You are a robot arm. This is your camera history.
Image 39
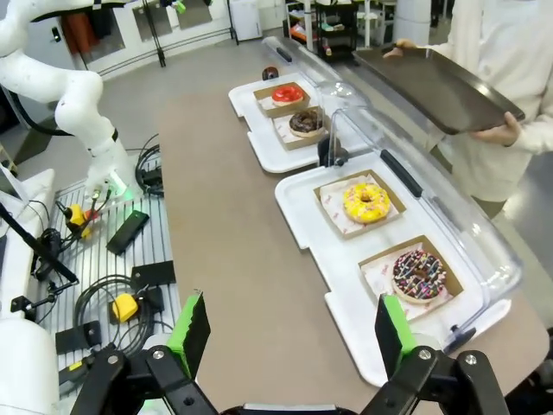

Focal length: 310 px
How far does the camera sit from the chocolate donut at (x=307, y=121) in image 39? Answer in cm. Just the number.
79.0

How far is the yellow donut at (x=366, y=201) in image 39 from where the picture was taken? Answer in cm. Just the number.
61.6

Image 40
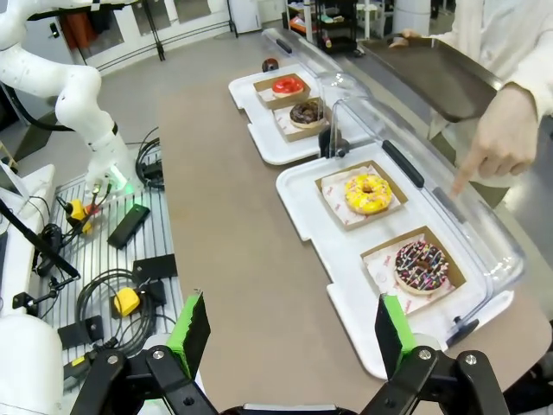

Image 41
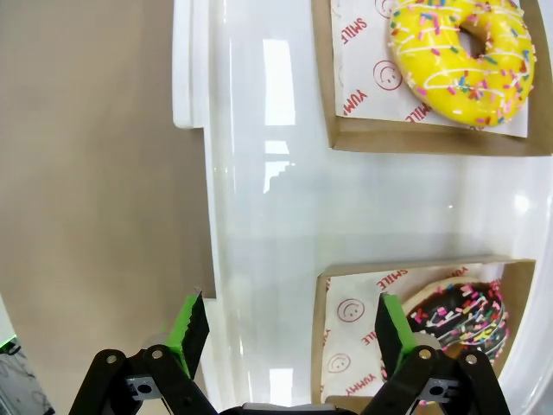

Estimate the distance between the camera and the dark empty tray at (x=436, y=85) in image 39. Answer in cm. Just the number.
60.6

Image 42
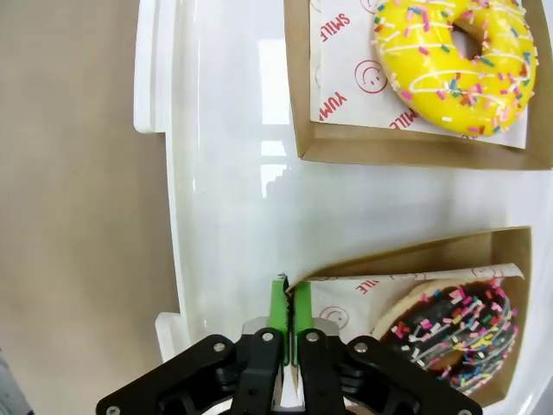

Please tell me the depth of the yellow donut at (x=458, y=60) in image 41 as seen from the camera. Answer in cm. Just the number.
12.3

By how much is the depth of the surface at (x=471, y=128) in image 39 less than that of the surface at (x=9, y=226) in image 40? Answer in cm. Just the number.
32.6

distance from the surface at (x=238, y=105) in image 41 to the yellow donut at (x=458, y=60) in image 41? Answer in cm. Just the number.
12.0

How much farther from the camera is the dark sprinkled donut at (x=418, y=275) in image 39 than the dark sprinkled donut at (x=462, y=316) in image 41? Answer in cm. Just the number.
33.1

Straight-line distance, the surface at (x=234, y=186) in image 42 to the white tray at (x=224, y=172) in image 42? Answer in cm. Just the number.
0.9

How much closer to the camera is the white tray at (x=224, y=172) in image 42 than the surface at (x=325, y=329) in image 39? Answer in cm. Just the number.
31.8

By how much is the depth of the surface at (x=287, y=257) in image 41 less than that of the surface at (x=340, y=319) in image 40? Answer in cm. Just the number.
29.3

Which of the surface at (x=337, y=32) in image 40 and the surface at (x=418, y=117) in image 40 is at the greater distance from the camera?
surface at (x=337, y=32) in image 40

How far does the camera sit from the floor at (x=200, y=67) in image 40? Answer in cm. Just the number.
298.4

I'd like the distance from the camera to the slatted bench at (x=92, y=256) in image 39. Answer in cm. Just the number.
80.7

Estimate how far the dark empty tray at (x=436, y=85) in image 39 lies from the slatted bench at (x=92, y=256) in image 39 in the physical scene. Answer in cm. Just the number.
101.7

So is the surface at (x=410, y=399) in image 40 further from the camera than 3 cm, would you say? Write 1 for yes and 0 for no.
1

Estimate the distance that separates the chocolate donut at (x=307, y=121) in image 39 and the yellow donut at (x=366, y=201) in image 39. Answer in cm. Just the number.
29.7

